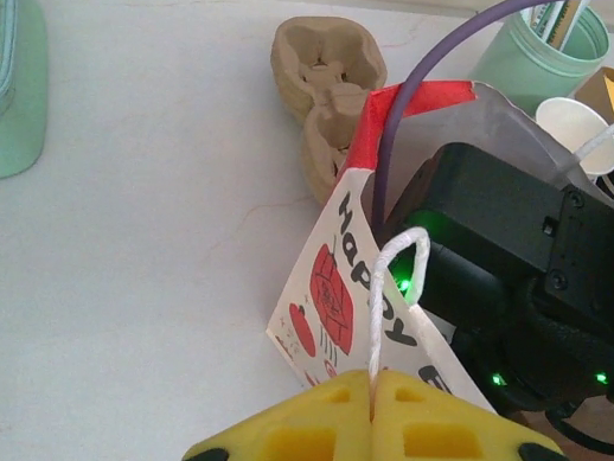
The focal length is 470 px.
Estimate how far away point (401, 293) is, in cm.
16.1
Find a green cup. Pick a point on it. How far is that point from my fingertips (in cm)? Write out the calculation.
Where the fingertips would meet: at (373, 396), depth: about 9.4 cm
Green cup: at (519, 64), depth: about 46.7 cm
Ahead = object depth - fingertip depth = 46.7 - 9.4 = 37.3 cm
Right of the fingertips: about 15.3 cm
Down from the fingertips: about -19.5 cm
Total distance = sqrt(ahead^2 + right^2 + down^2) = sqrt(37.3^2 + 15.3^2 + (-19.5)^2) = 44.8 cm
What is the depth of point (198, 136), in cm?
46.6
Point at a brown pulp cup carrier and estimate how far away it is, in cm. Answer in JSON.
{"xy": [326, 61], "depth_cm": 50.0}
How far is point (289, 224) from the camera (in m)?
0.452
